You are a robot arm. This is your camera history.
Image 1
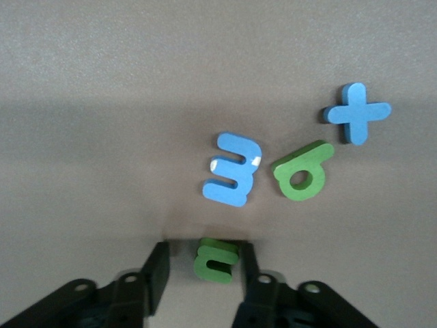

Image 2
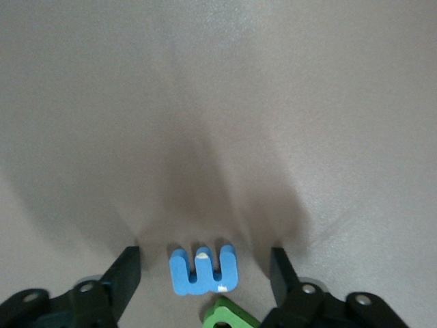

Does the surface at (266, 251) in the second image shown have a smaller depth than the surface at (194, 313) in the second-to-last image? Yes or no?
Yes.
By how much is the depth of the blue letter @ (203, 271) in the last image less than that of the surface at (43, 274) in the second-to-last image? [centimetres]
2.2 cm.
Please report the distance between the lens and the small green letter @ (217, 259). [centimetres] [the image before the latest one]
15.1 cm.
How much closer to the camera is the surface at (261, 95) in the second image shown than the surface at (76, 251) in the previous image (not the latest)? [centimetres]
2.7 cm.
